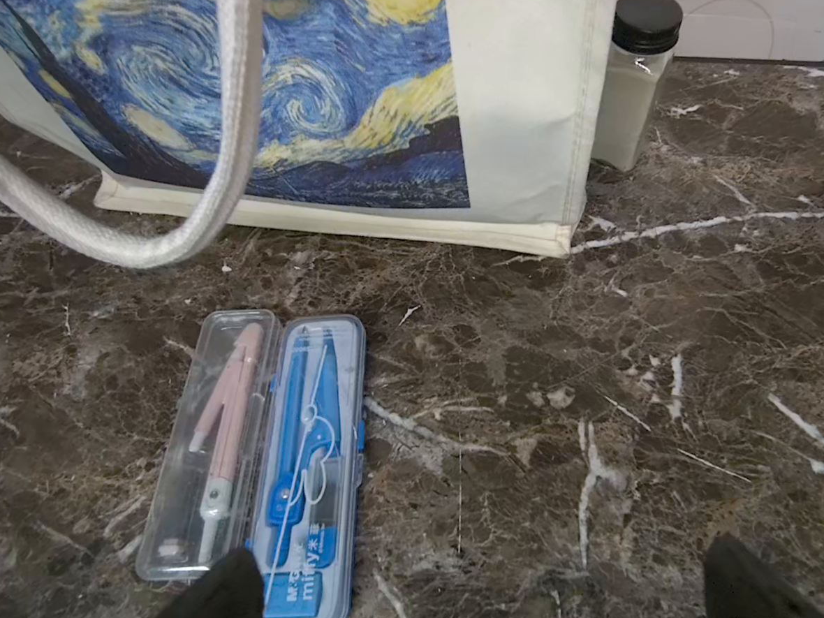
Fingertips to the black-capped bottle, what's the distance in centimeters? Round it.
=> 29
